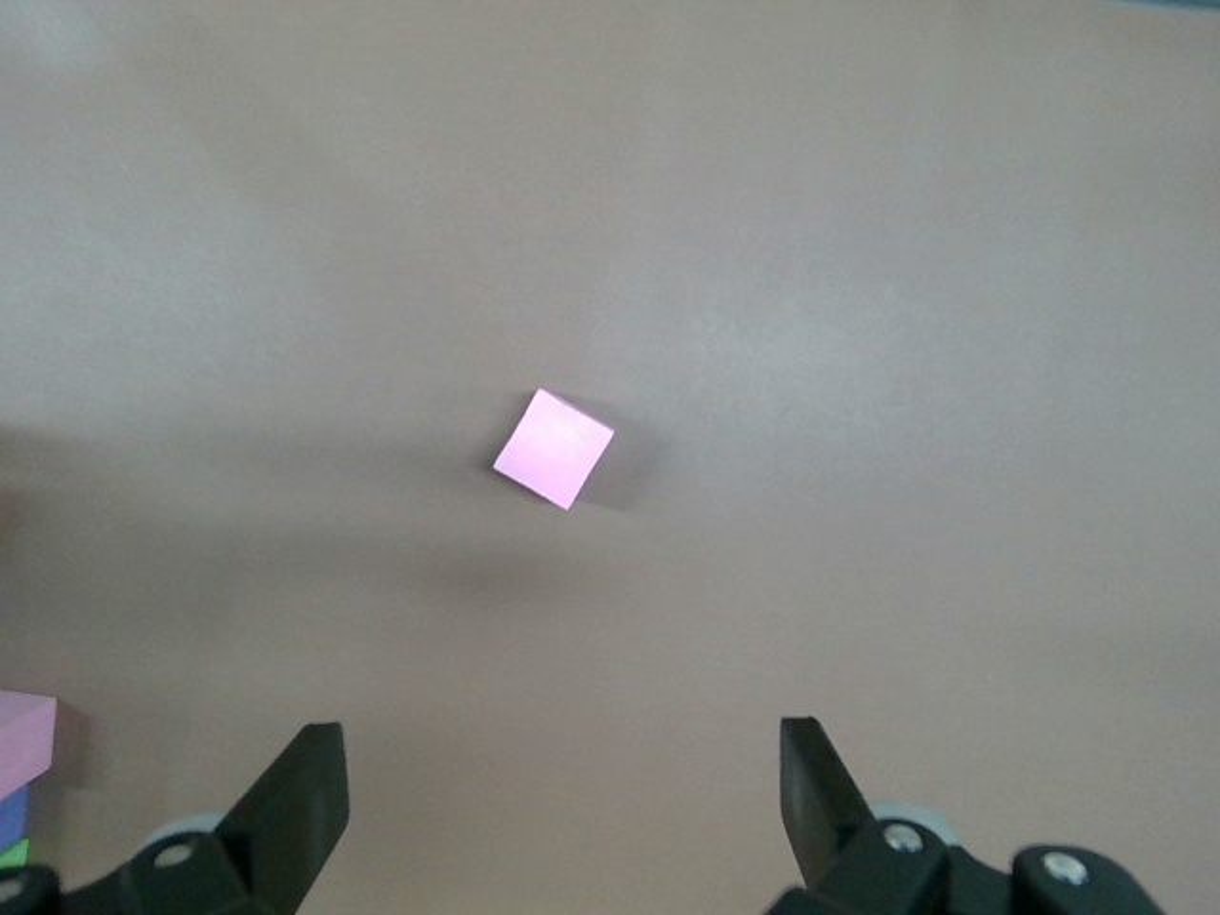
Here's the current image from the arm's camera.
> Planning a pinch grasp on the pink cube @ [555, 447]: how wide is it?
5.6 cm
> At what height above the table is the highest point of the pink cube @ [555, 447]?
5.9 cm
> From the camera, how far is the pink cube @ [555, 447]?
49.8 cm
